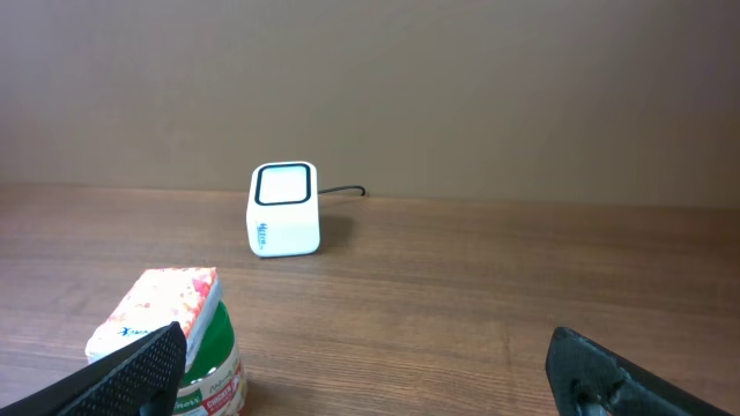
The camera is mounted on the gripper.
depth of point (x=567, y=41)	498 mm
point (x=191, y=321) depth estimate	222 mm
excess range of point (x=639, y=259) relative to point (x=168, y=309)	221 mm
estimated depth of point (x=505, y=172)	592 mm
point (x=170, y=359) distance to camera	88 mm
